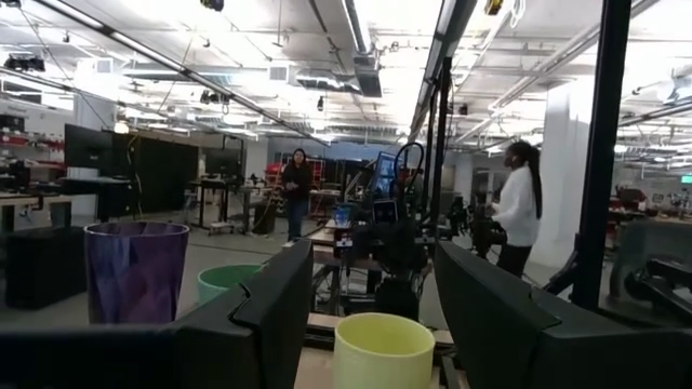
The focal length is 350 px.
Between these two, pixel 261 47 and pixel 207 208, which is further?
pixel 207 208

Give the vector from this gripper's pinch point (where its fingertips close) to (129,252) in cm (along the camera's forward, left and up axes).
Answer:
(19.6, 20.3, -2.9)

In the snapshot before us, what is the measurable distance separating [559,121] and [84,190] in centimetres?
551.7

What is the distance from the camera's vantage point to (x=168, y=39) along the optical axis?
170.67 inches

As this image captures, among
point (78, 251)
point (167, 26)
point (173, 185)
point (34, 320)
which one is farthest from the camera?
point (173, 185)

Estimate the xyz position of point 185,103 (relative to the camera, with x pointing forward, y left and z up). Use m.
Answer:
(5.247, 2.454, 1.424)

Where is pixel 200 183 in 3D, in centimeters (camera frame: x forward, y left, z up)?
(514.6, 217.7, 21.4)

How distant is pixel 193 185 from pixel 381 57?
3.243 m

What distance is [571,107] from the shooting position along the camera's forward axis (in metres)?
4.470

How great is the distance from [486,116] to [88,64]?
5.764m

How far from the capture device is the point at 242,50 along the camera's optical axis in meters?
4.596

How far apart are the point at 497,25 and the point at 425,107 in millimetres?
1155

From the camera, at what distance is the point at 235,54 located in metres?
4.706

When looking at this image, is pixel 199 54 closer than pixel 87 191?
No

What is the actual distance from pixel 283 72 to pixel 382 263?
15.937 feet

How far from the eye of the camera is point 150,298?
0.320m

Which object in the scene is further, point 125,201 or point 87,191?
point 125,201

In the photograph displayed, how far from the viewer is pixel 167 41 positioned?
14.450 ft

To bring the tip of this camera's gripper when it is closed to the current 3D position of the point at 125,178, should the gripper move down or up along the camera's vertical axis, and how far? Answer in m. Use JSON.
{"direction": "up", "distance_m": 0.225}

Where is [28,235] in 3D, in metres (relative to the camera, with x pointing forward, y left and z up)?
(2.552, 2.354, -0.275)

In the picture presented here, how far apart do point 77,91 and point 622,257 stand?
20.791 feet

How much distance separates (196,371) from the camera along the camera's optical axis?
0.038m

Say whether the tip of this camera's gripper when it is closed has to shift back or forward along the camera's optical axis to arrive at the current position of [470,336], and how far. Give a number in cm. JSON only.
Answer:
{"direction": "back", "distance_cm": 2.7}

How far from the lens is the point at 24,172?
3.250 m

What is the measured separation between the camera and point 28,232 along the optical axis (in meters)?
2.625

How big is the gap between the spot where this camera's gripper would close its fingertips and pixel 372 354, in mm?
187

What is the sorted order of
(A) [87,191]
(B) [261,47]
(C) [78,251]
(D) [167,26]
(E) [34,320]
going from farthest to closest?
(B) [261,47] → (D) [167,26] → (A) [87,191] → (C) [78,251] → (E) [34,320]
